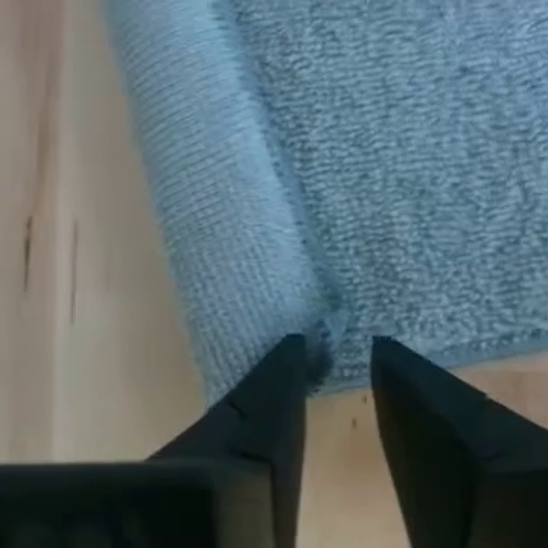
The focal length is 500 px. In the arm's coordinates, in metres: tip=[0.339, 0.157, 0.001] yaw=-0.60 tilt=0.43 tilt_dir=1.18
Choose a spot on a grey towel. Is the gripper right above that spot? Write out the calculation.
Grey towel: pixel (477, 177)
Where the gripper would land: (353, 360)
Offset right in the picture ≈ 0.028 m
Offset up in the picture ≈ 0.042 m
Picture right, in the arm's axes = (cos(yaw), sin(yaw)) = (cos(-0.60), sin(-0.60)) = (0.825, -0.565)
Picture up, in the arm's axes = (-sin(yaw), cos(yaw)) = (0.565, 0.825)
Move = offset right × picture right + offset up × picture up = 0.028 × (0.825, -0.565) + 0.042 × (0.565, 0.825) = (0.047, 0.019) m
Goal = tip + move = (0.339, 0.157) + (0.047, 0.019) = (0.386, 0.176) m
Length of the move = √(0.047² + 0.019²) = 0.051 m
Lined up (within 0.02 m)? 0.051 ≥ 0.02, so no
